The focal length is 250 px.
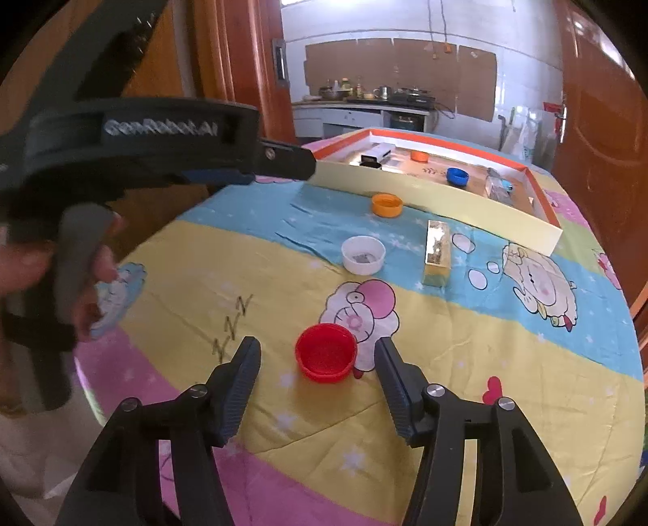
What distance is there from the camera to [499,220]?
0.187m

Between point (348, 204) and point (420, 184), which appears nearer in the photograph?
point (420, 184)

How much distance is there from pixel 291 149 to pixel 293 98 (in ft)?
9.137

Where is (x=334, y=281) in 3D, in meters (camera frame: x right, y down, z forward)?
(0.010, 0.003, 0.167)

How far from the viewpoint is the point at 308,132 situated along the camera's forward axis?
1882 millimetres

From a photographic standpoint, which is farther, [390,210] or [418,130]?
[418,130]

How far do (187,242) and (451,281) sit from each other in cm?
23.1

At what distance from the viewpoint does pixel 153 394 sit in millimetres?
109

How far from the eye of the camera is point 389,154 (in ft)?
1.115

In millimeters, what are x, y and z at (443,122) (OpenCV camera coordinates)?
(1040, -1293, 1607)

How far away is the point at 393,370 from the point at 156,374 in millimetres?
131

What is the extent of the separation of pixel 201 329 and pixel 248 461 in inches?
3.38

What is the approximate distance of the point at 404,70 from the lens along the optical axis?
149.7 centimetres

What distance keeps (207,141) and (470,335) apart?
0.158 meters

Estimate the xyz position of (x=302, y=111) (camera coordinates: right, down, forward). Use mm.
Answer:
(-143, -1387, 1750)

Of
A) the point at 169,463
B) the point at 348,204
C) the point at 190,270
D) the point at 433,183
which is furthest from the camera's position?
the point at 348,204

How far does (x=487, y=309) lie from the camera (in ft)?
0.451

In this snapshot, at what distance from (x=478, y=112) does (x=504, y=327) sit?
2251 mm

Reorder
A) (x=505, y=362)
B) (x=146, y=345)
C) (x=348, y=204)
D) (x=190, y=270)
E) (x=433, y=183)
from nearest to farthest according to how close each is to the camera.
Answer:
1. (x=505, y=362)
2. (x=146, y=345)
3. (x=190, y=270)
4. (x=433, y=183)
5. (x=348, y=204)

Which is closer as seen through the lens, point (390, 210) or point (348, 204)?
point (390, 210)

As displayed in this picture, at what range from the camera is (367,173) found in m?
0.239

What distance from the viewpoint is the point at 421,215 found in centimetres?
22.3

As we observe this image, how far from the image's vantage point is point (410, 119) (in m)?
1.472
